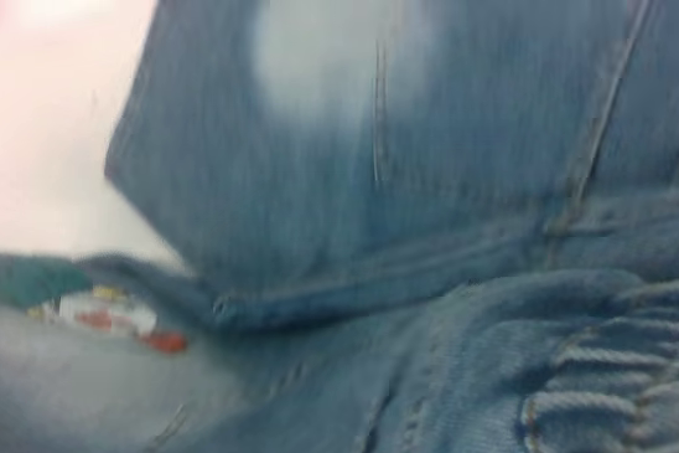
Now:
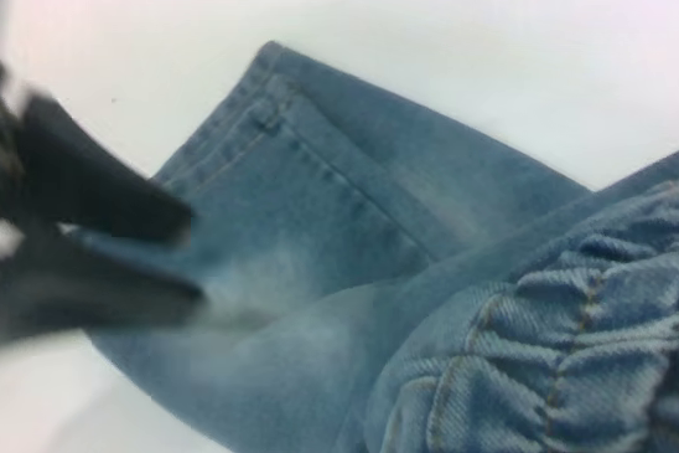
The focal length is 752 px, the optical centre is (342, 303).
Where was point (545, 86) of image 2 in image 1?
out of view
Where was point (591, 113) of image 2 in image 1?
out of view
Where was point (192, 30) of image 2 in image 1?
[124, 16]
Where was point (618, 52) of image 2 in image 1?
out of view
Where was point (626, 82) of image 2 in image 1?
out of view
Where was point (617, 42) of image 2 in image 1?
out of view
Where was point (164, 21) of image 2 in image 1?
[99, 24]
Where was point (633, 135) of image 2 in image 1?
out of view
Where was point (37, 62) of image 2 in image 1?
[15, 120]
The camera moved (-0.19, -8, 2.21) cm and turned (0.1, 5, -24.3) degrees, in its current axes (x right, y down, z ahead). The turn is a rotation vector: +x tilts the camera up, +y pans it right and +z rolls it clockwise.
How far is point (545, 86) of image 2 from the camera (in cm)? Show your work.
In image 1: out of view, so can't triangulate
Depth ≈ 36.3 cm
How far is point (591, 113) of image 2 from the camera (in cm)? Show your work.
In image 1: out of view, so can't triangulate
Depth ≈ 34.3 cm
